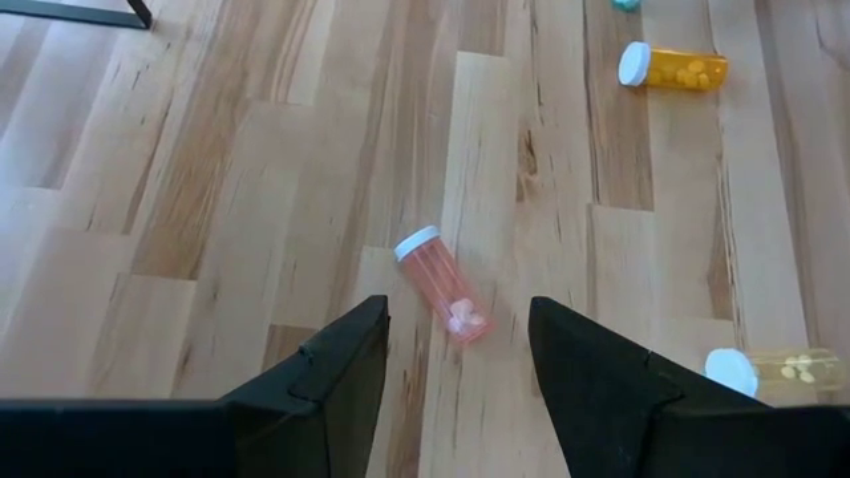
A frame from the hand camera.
With a barrier placed midway between the pink-red medicine bottle @ x=429, y=264 and the white cap @ x=731, y=369, which side of it in the image, left or right, would the arm reach to grab the pink-red medicine bottle @ x=429, y=264?
=> left
From the camera's view, does the white cap @ x=731, y=369 add to the count of things on the gripper's right side?
=> yes
